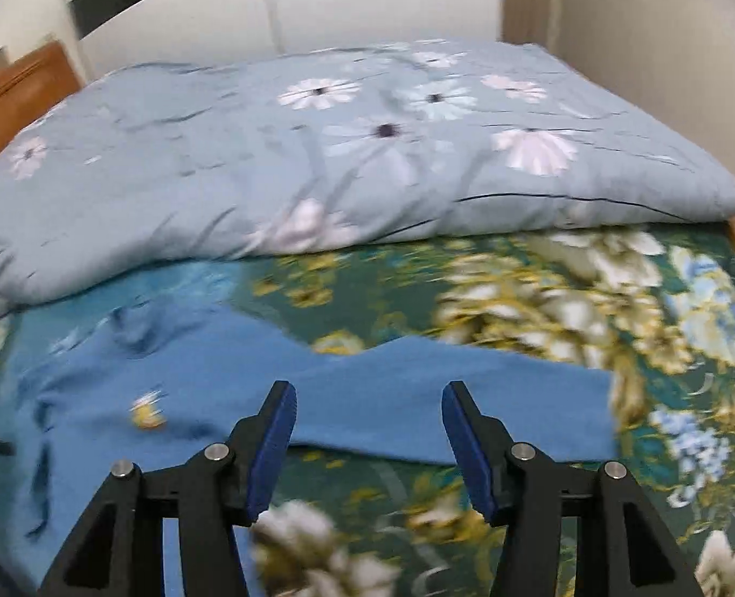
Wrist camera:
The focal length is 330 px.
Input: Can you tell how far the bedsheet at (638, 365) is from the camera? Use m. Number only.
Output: 0.249
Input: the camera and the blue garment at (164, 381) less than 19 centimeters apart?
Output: Nope
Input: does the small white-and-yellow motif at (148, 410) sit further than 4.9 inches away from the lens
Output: Yep
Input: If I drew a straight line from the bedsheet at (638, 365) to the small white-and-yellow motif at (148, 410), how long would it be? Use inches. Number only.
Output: 19.2
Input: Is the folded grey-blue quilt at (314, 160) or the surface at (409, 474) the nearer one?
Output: surface at (409, 474)
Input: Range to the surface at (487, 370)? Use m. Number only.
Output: 0.265
